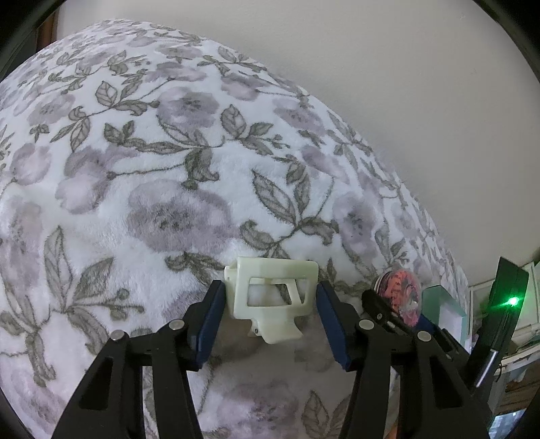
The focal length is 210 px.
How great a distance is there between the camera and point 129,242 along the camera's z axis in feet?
0.354

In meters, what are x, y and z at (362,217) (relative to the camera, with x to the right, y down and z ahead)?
(0.102, -0.016, 0.210)

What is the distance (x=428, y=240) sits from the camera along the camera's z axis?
0.298 m

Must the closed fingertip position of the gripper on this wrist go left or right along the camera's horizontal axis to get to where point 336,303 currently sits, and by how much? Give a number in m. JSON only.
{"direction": "right", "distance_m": 0.034}

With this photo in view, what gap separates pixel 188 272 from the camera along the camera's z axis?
120 mm

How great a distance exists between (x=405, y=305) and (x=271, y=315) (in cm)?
15.3

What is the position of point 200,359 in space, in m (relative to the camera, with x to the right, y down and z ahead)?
(-0.027, 0.050, 0.067)

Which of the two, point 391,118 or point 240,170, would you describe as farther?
point 391,118

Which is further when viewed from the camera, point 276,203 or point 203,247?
point 276,203

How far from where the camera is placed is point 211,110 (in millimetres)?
175

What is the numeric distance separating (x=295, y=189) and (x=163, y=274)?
0.129 meters

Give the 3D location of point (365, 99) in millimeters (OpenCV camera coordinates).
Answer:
(155, -214, 259)

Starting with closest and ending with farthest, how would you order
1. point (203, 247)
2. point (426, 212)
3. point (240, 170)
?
point (203, 247), point (240, 170), point (426, 212)

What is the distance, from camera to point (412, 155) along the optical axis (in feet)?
0.947

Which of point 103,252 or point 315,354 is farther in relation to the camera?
point 315,354

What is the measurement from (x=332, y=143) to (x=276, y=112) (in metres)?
0.082

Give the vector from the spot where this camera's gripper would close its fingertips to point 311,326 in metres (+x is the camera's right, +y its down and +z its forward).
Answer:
(0.032, 0.037, 0.014)

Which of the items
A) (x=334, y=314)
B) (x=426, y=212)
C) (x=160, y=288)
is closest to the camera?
(x=334, y=314)

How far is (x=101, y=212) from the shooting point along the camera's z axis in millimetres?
104

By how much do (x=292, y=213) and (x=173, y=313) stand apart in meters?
0.119

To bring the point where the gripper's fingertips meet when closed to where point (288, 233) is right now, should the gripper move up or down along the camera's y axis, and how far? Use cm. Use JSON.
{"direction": "up", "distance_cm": 3.4}

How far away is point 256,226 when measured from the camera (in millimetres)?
153

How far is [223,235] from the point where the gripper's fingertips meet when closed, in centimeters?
4.6

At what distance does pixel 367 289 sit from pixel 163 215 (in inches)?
7.29

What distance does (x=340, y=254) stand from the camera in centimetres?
18.1

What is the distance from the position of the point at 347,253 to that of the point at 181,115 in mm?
203

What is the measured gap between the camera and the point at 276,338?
0.357 ft
